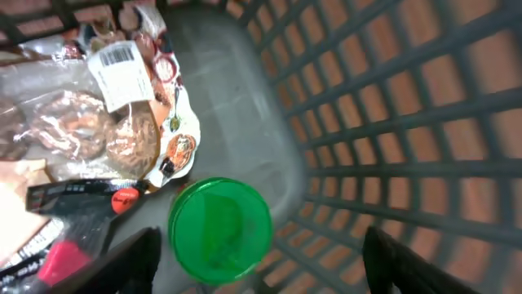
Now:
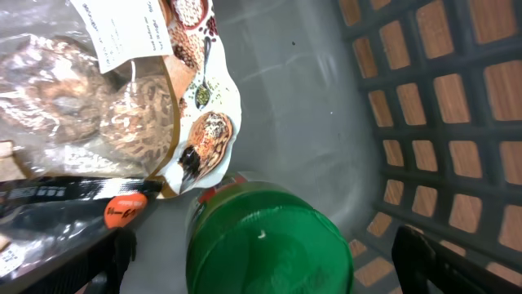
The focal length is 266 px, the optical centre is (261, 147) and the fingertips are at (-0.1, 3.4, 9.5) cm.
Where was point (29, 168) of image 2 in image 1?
[55, 177]
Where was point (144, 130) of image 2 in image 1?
[137, 146]
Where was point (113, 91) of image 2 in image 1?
[115, 123]
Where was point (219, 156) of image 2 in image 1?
[186, 159]
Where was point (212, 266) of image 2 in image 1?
[185, 213]
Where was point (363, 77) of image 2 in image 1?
[284, 109]
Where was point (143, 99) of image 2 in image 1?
[137, 126]
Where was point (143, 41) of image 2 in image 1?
[136, 91]
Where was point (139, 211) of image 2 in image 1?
[133, 201]
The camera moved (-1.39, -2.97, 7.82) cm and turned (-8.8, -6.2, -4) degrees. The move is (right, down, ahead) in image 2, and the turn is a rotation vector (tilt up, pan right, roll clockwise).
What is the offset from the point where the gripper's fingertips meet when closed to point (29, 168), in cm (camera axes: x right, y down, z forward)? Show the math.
In image 1: (55, 177)
Lens distortion: small
With the camera's turn undone = (55, 177) rotated by (8.8, 6.2, 4) degrees = (98, 123)
Parallax in x = 98 - 29 = 69 px
Pixels from centre = 98 - 261 = -163 px
Depth = (focal length * move right - pixels from centre * move ahead) / parallax = (266 * (-1.39) - (-163) * 7.82) / 69 = (-369.74 - (-1274.66)) / 69 = 904.92 / 69 = 13.1 cm
Right of the camera ≈ -11.6 cm
Down from the camera ≈ 1.0 cm
From the fingertips = (right, down, depth) - fingertips = (-11.6, 1.0, 13.1) - (-0.1, 3.4, 9.5) = (-11.5, -2.4, 3.6) cm
Between the fingers? no
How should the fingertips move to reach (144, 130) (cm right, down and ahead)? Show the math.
In image 1: (137, 146)
Lens distortion: small
With the camera's turn undone = (137, 146) rotated by (8.8, 6.2, 4) degrees = (171, 98)
Parallax in y = 98 - 130 = -32 px
Pixels from centre = 98 - 147 = -49 px
Depth = (focal length * move down - pixels from centre * move ahead) / parallax = (266 * (-2.97) - (-49) * 7.82) / (-32) = (-790.02 - (-383.18)) / (-32) = -406.84 / (-32) = 12.7 cm
Right of the camera = (x - centre x) * depth / focal length = (144 - 261) * 12.7 / 266 = -5.6 cm
Down from the camera = (y - centre y) * depth / focal length = (130 - 147) * 12.7 / 266 = -0.8 cm
From the fingertips = (right, down, depth) - fingertips = (-5.6, -0.8, 12.7) - (-0.1, 3.4, 9.5) = (-5.5, -4.2, 3.2) cm
Between the fingers? no
